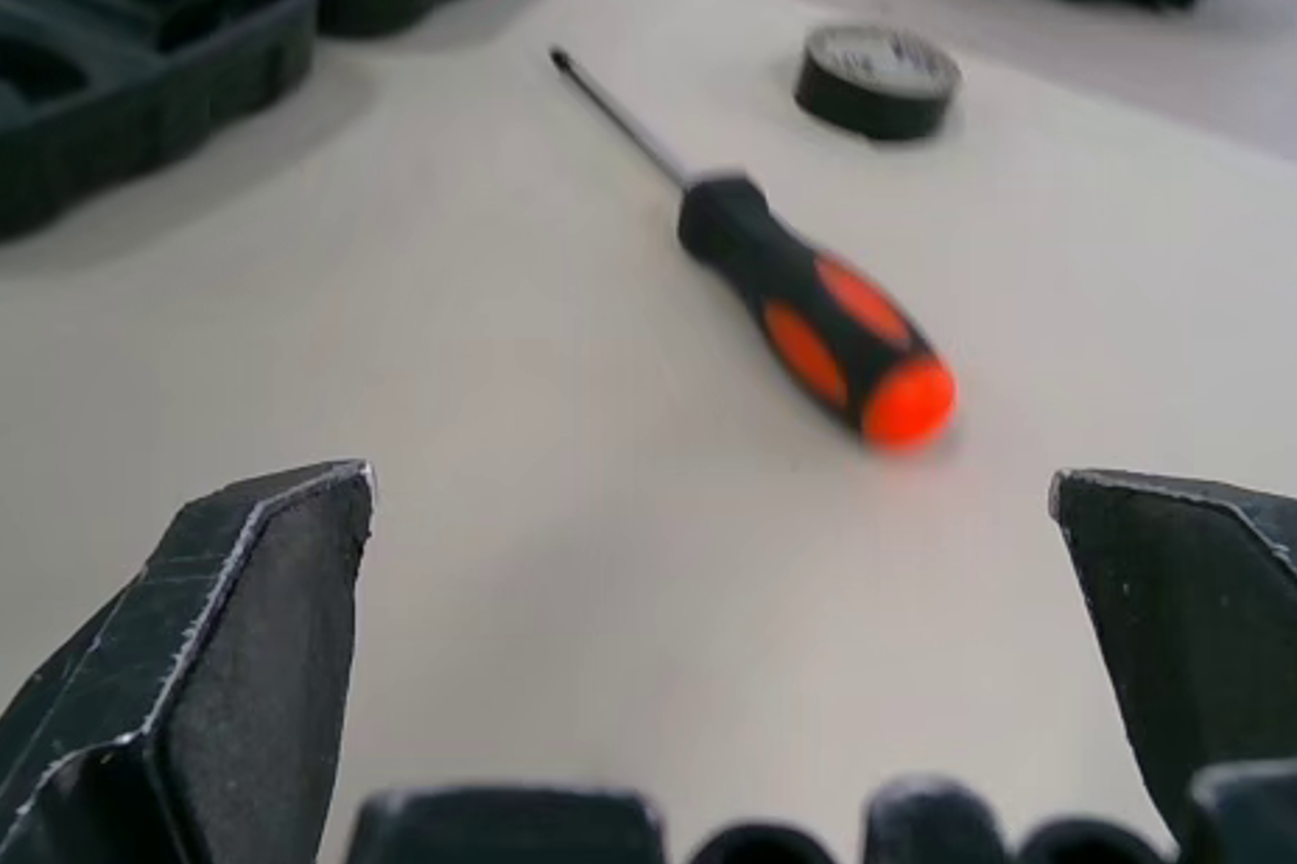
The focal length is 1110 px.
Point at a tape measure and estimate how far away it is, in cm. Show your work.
Pixel: (876, 82)
Edge pixels: (806, 58), (949, 106)
Span in pixels = √((949 − 806)² + (106 − 58)²) = 151 px
Physical span ≈ 4.9 cm
Distance from the camera = focal length × physical span / span in pixels = 1110 × 4.9 / 151 = 36.0 cm
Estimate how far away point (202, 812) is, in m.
0.062
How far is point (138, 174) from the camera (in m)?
0.258
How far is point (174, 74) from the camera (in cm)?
25.0
